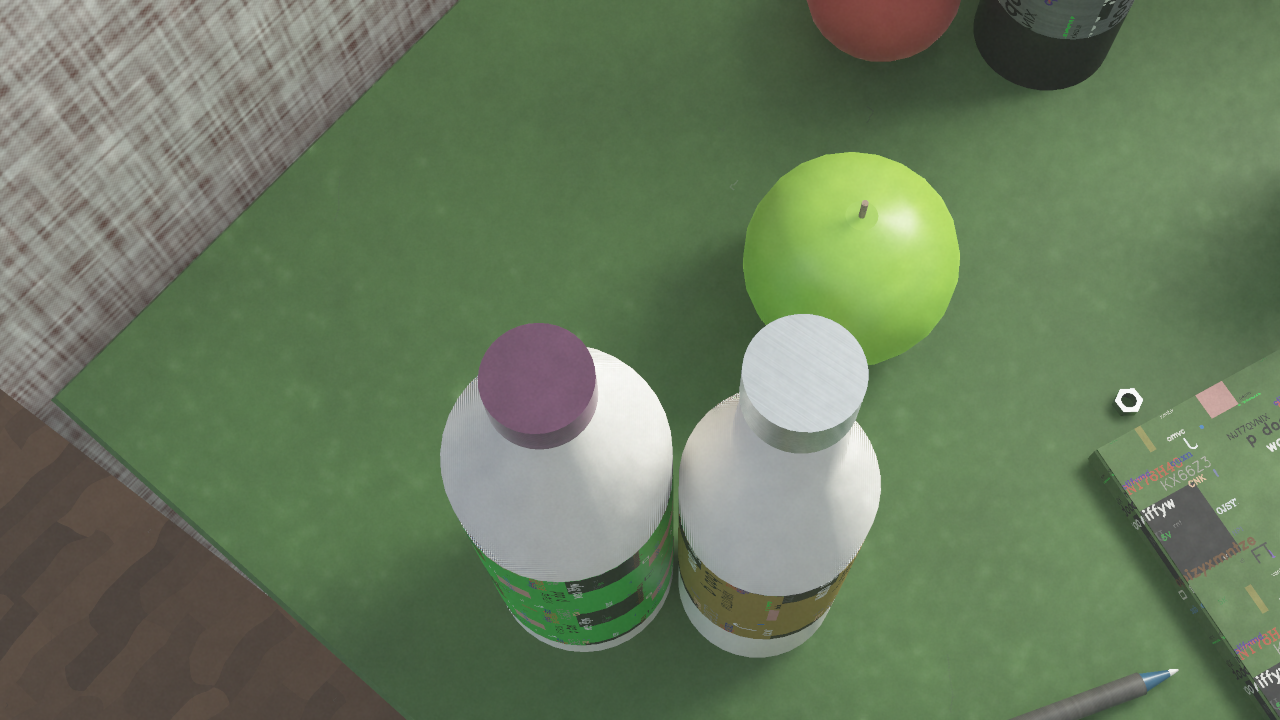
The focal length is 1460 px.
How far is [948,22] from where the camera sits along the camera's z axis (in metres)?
0.611

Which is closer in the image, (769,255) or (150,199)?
(769,255)

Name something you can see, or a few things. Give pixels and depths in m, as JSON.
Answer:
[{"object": "nut", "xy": [1130, 395], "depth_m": 0.582}]

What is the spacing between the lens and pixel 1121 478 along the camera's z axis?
562 millimetres

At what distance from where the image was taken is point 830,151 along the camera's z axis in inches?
24.72

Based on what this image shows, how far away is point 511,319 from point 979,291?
19.4 centimetres

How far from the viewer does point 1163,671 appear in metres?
0.542

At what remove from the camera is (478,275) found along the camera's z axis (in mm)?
611

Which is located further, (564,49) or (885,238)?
(564,49)

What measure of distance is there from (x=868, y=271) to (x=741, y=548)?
0.496ft

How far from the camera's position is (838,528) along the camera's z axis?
411 millimetres

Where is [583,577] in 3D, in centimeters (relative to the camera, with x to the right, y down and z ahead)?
(-1.7, 6.5, 43.5)

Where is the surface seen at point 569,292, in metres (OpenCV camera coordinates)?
(-0.029, -0.028, 0.607)

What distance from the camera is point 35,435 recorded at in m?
1.596

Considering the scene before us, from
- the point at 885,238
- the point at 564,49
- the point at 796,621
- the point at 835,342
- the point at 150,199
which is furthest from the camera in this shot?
the point at 564,49

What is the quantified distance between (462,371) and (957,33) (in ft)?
0.870

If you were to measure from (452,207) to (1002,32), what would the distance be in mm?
244

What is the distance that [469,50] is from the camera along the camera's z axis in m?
0.650
